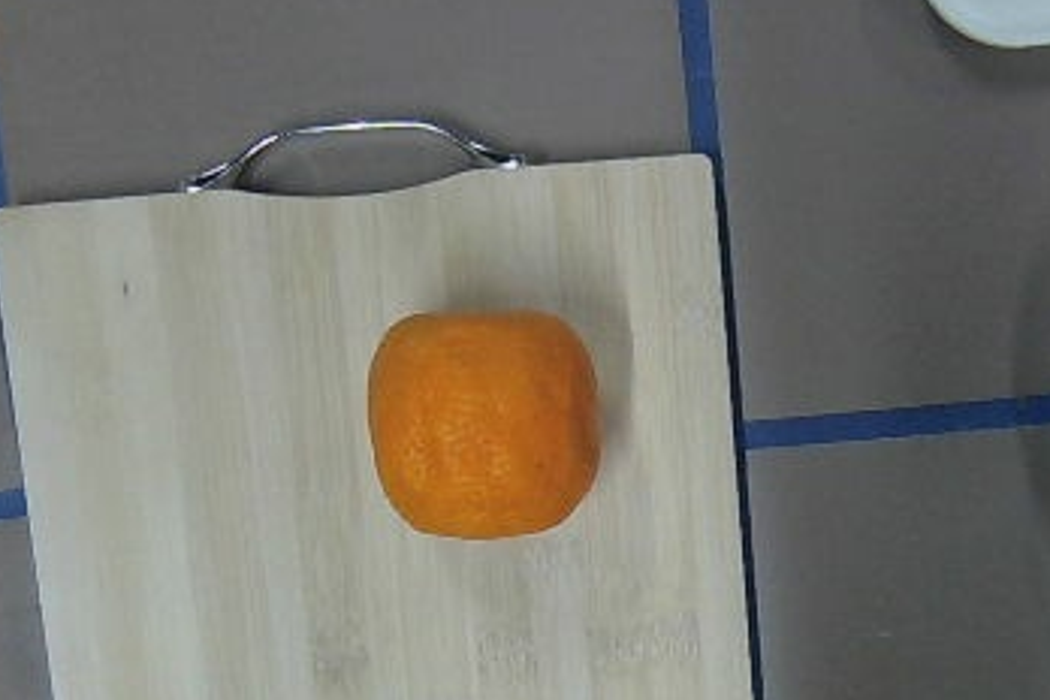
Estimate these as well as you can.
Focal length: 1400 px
breadth of the orange near 484,420:
6.7 cm
